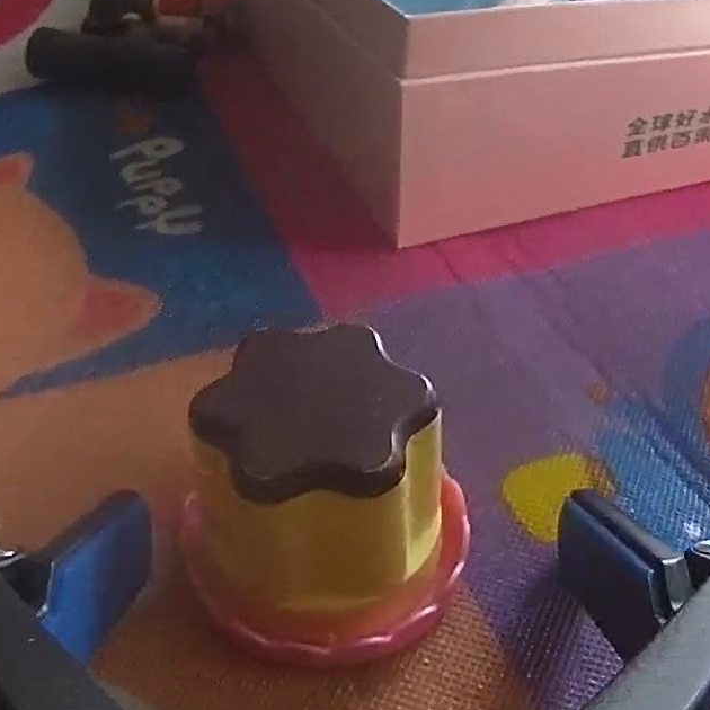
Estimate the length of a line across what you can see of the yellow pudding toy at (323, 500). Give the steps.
True span: about 5.9 cm
Opposite edges: (311, 328), (335, 664)
Apparent span = sqrt((335 - 311)^2 + (664 - 328)^2) = 337 px
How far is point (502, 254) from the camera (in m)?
0.235
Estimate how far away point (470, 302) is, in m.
0.220
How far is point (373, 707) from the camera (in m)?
0.134
